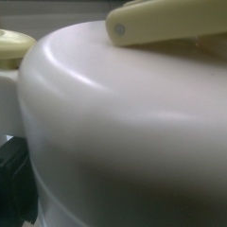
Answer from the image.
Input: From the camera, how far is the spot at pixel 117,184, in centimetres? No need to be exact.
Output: Close to 5 cm.
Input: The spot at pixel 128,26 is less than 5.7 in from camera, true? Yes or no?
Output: yes
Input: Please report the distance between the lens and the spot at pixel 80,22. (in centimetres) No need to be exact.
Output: The depth is 138 cm.
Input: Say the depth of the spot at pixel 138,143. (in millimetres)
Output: The spot at pixel 138,143 sits about 45 mm away.
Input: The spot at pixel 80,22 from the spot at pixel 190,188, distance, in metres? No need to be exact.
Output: Looks like 1.49 m.
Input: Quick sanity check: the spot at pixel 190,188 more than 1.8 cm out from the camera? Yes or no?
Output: yes
